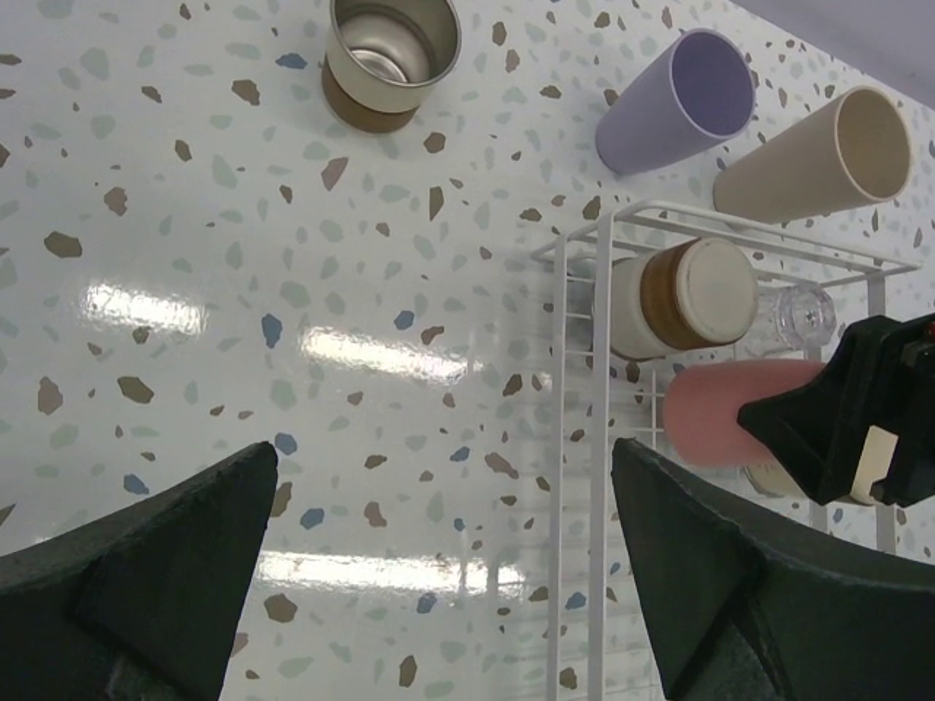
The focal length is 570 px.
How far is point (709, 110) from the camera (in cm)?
42.6
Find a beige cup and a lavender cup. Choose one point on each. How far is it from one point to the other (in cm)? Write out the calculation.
Beige cup: at (794, 186), depth ≈ 44.2 cm
Lavender cup: at (716, 91), depth ≈ 41.9 cm
Gap across the image ≈ 9.5 cm
Depth gap = 44.2 - 41.9 = 2.3 cm
Distance = √(gap across the image² + depth gap²) = √(9.5² + 2.3²) = 9.8 cm
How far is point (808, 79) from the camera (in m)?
0.586
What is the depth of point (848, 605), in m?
0.057
